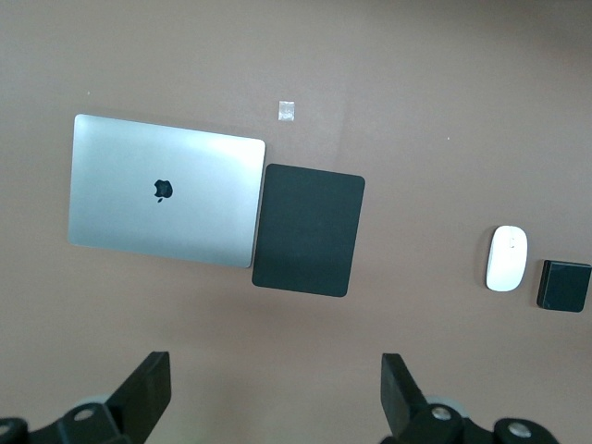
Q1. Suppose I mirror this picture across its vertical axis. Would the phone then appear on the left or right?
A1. left

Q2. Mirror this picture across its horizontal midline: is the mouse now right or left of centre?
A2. right

